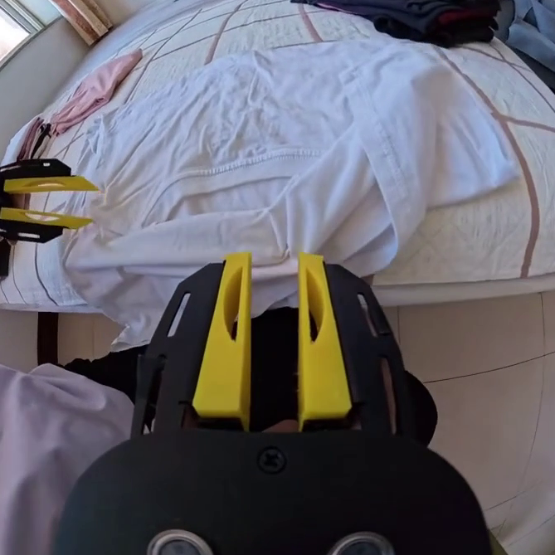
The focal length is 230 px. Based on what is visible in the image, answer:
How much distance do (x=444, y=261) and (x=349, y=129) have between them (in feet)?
0.49

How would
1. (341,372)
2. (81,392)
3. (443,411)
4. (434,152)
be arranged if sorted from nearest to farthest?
1. (341,372)
2. (434,152)
3. (81,392)
4. (443,411)

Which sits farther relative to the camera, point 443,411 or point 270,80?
point 443,411

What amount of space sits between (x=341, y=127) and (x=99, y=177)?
0.34 m

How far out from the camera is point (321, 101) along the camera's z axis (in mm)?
201

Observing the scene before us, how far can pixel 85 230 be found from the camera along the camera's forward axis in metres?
0.26

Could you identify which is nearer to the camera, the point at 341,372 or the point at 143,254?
the point at 341,372

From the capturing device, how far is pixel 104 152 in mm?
287

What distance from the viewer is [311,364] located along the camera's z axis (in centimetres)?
7.0

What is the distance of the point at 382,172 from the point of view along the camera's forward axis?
17.3 cm

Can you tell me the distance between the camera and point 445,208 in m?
0.17

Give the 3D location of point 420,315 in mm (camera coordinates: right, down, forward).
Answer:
(465, 120, 670)

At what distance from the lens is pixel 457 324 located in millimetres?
634

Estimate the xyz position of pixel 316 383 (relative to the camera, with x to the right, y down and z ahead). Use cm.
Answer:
(1.2, 3.2, 6.5)

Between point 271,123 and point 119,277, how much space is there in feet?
0.83

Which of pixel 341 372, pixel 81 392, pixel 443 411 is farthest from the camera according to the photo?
pixel 443 411

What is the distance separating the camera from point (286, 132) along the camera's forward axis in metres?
0.20

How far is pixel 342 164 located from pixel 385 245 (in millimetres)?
78

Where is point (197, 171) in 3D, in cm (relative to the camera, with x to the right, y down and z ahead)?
(-8.4, -11.3, 22.6)

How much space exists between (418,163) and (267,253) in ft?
0.51

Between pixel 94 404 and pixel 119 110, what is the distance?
19.49 inches

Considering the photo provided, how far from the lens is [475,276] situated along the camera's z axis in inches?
7.12

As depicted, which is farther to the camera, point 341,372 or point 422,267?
point 422,267
